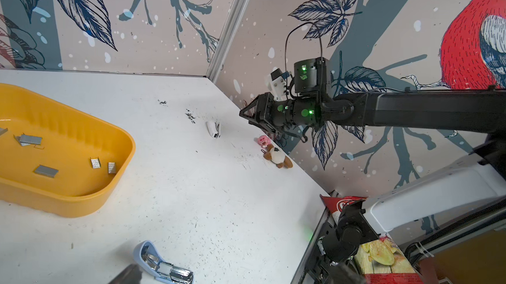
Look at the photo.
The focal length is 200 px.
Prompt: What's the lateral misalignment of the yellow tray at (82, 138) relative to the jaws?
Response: left by 0.289 m

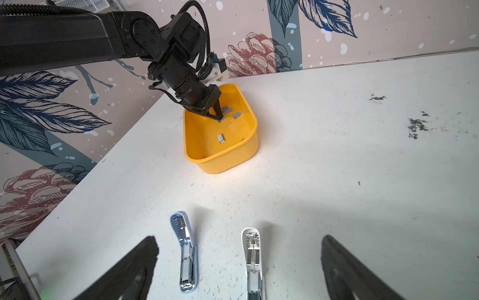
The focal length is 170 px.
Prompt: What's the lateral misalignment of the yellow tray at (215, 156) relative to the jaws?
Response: left by 0.040 m

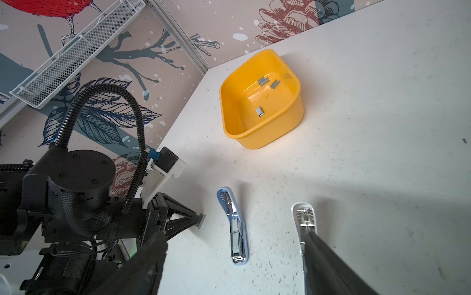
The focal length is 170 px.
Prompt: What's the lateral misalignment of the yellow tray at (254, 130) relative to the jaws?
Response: right by 0.037 m

